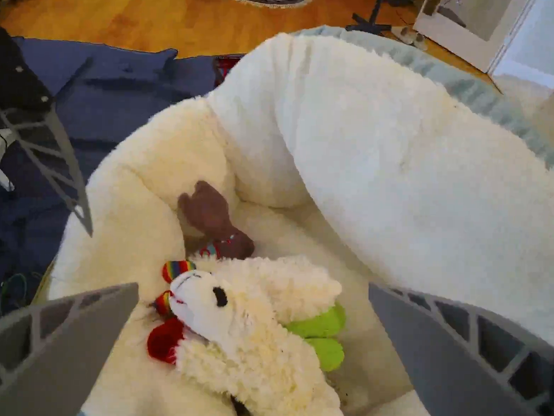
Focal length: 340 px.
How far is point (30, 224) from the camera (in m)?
1.20
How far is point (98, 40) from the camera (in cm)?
209.0
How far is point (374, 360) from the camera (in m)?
0.35
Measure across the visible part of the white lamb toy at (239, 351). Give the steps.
Actual size ≈ 10.4 cm
Edges: (175, 353), (314, 349)
Size in the image = √((314 − 175)² + (353 − 349)²) = 139 px
